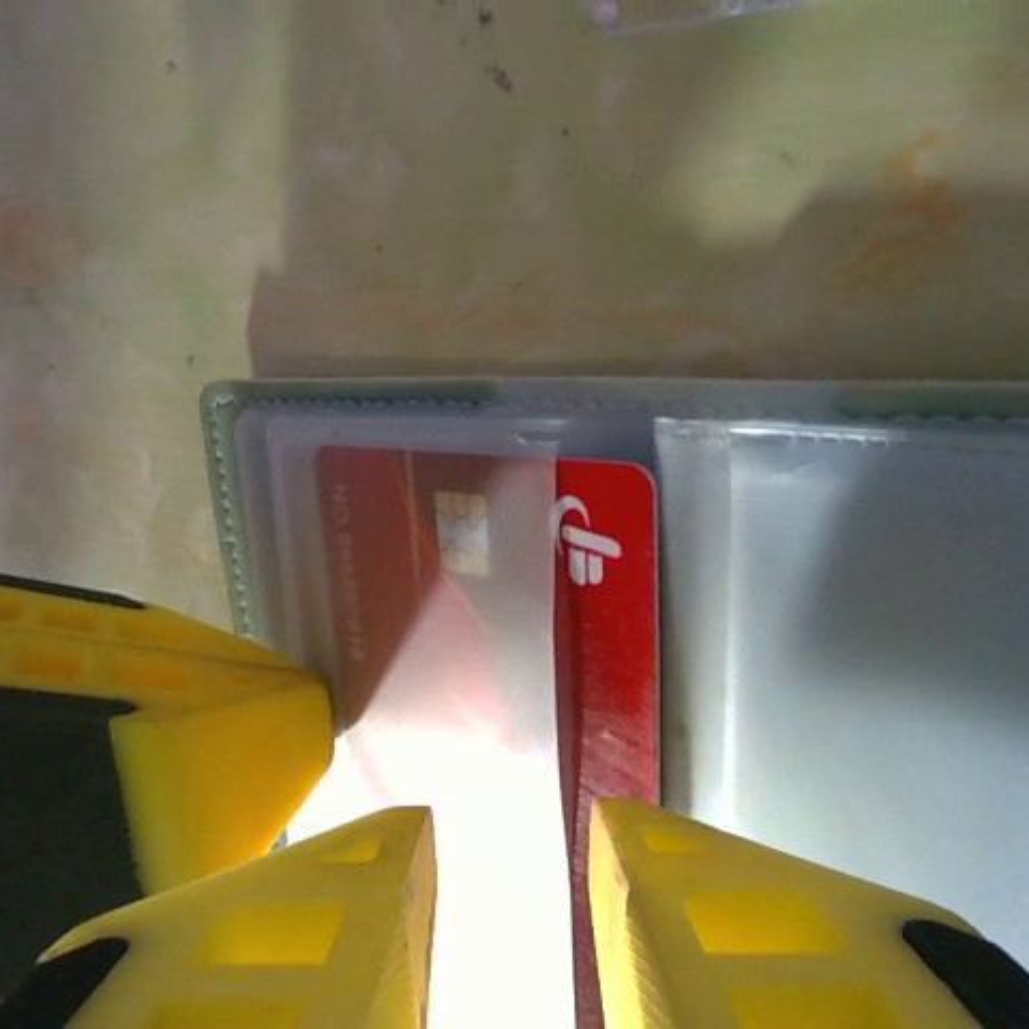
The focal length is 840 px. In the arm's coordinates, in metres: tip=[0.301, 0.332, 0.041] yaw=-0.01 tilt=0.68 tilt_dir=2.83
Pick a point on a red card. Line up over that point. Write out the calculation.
Red card: at (603, 622)
Going straight down, the gripper lands at: (597, 771)
Error right in the image ≈ 0.001 m
Error up in the image ≈ 0.021 m
Image right, in the arm's axes = (cos(yaw), sin(yaw)) = (cos(-0.01), sin(-0.01)) = (1.000, -0.010)
Image up, in the arm's axes = (-sin(yaw), cos(yaw)) = (0.010, 1.000)
Move = error right × image right + error up × image up = 0.001 × (1.000, -0.010) + 0.021 × (0.010, 1.000) = (0.001, 0.021) m
Goal = tip + move = (0.301, 0.332) + (0.001, 0.021) = (0.302, 0.353) m
Length of the move = √(0.001² + 0.021²) = 0.021 m
Lined up already (within 0.02 m)? 0.021 ≥ 0.02, so no
